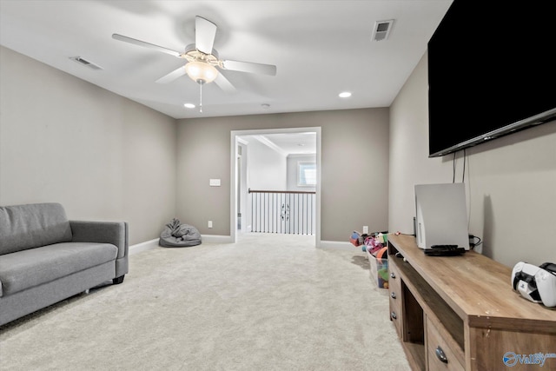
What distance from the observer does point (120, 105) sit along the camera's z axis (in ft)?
12.8

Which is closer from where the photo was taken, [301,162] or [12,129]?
[12,129]

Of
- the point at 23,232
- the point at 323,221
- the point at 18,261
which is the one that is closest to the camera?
the point at 18,261

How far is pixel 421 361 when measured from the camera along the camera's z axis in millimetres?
1438

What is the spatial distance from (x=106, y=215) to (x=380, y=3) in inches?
156

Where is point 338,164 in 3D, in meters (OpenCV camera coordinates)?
(1.03, -0.36, 4.54)

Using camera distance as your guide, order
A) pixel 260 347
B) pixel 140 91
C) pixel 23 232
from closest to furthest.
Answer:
1. pixel 260 347
2. pixel 23 232
3. pixel 140 91

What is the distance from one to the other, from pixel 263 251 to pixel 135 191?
223 centimetres

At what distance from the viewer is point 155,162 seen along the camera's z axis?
462 centimetres

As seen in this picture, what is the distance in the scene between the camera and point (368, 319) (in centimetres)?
209

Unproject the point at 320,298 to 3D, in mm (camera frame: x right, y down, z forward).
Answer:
(391, 1048, 2475)

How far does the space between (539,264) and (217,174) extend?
457cm

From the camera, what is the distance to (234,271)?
10.7 ft

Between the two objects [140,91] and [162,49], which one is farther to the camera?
[140,91]

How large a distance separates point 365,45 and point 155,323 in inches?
115

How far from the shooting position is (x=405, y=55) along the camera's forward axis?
2.60 metres

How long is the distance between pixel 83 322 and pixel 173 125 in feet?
12.7

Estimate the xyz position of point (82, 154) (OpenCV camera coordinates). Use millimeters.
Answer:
(-2448, -391, 3332)

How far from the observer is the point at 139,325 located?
199cm

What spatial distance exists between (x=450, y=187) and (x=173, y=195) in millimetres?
4701

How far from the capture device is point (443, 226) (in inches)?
60.1

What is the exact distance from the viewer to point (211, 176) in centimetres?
509
